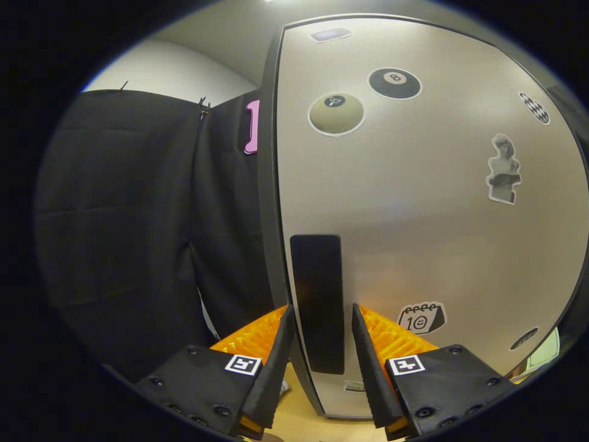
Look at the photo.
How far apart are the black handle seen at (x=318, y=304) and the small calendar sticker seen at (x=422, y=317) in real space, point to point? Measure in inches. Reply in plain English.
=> Going straight from the black handle seen at (x=318, y=304) to the small calendar sticker seen at (x=422, y=317) covers 3.4 in.
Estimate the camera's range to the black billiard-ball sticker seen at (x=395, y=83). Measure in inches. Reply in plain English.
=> In camera coordinates, the black billiard-ball sticker seen at (x=395, y=83) has a depth of 4.2 in.
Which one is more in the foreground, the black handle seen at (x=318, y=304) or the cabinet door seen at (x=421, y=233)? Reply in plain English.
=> Of the black handle seen at (x=318, y=304) and the cabinet door seen at (x=421, y=233), the camera is closer to the cabinet door.
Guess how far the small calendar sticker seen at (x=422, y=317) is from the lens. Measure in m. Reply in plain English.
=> In camera coordinates, the small calendar sticker seen at (x=422, y=317) has a depth of 0.111 m.
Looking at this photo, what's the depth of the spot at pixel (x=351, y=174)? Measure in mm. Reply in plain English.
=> Along the camera's viewing axis, the spot at pixel (x=351, y=174) is 127 mm out.
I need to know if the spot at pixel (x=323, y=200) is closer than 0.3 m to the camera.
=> Yep.
